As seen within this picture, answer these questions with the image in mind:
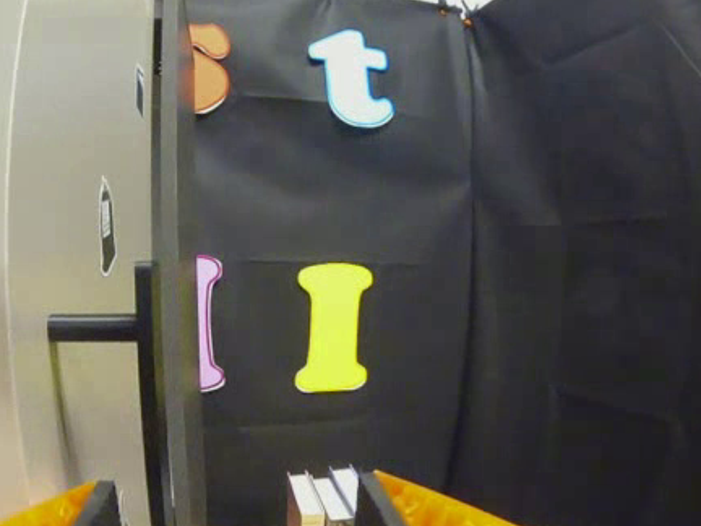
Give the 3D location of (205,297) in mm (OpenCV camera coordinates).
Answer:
(-285, 80, 994)

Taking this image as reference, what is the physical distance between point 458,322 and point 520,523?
536mm

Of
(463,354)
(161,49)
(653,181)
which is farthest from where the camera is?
(463,354)

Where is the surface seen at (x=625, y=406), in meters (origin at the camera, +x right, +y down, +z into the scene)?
(0.492, 0.275, 0.787)

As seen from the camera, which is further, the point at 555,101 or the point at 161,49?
the point at 555,101

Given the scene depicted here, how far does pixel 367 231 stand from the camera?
1.100m

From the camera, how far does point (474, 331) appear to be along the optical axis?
1.151 meters

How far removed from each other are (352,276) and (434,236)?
8.41 inches

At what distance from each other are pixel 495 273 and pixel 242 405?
2.056ft

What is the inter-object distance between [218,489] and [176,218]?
2.661ft

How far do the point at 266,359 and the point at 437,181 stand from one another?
1.890 feet

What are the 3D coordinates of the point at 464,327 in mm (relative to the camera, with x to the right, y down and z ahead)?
(266, 163, 1163)

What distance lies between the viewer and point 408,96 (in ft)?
3.734

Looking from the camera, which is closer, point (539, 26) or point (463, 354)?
point (539, 26)

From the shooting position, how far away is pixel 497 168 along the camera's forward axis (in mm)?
1129

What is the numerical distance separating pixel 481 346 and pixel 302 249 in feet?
1.545

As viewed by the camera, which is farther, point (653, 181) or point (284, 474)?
point (284, 474)

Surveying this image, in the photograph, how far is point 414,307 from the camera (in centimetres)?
113.0

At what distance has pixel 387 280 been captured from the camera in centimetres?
111.2

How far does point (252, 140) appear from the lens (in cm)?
102.9

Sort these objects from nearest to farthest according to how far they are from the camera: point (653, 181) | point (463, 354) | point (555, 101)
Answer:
1. point (653, 181)
2. point (555, 101)
3. point (463, 354)

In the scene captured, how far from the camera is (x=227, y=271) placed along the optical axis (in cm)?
101.0

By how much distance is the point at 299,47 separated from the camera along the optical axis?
1.069 m
